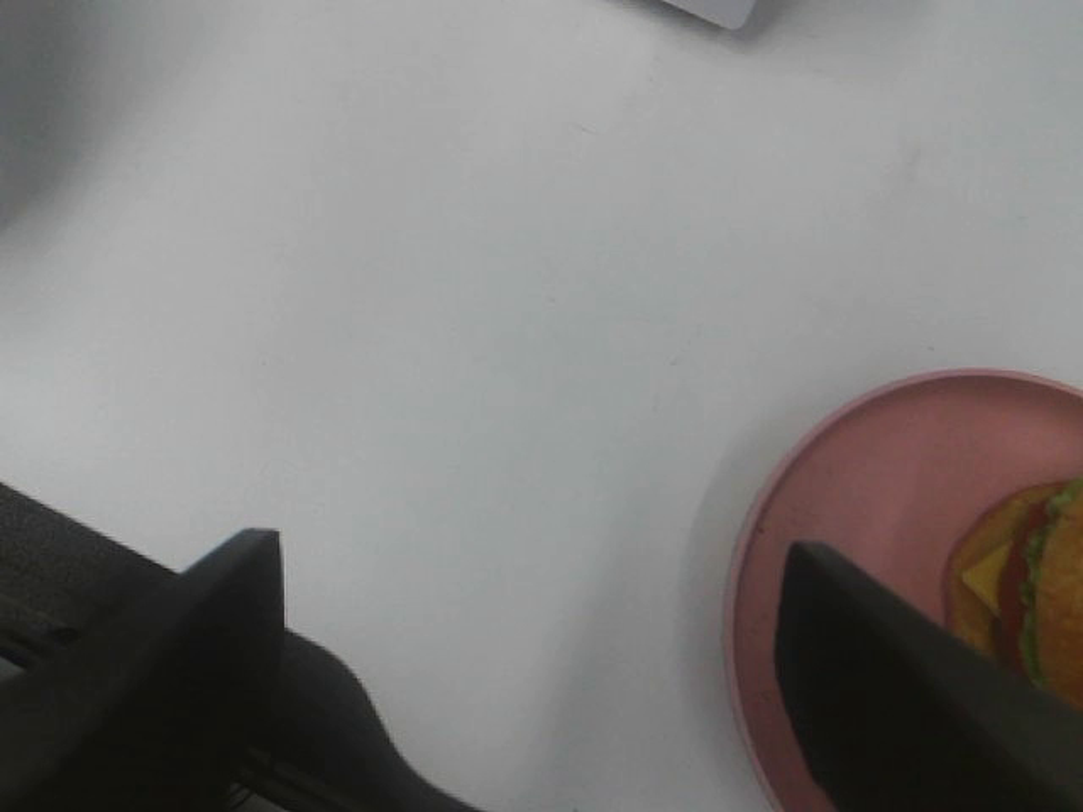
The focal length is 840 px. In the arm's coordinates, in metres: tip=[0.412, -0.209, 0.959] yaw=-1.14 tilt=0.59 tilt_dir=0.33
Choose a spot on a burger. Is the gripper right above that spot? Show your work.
Burger: pixel (1041, 584)
Spot straight below the gripper: (491, 575)
Error right in the image ≈ 0.171 m
Error up in the image ≈ -0.001 m
Image right, in the arm's axes = (cos(yaw), sin(yaw)) = (cos(-1.14), sin(-1.14)) = (0.418, -0.909)
Image up, in the arm's axes = (-sin(yaw), cos(yaw)) = (0.909, 0.418)
Move = error right × image right + error up × image up = 0.171 × (0.418, -0.909) + (-0.001) × (0.909, 0.418) = (0.071, -0.156) m
Goal = tip + move = (0.412, -0.209) + (0.071, -0.156) = (0.483, -0.365) m
Distance to move = √(0.071² + (-0.156)²) = 0.171 m
Lined up (within 0.02 m)? 0.171 ≥ 0.02, so no
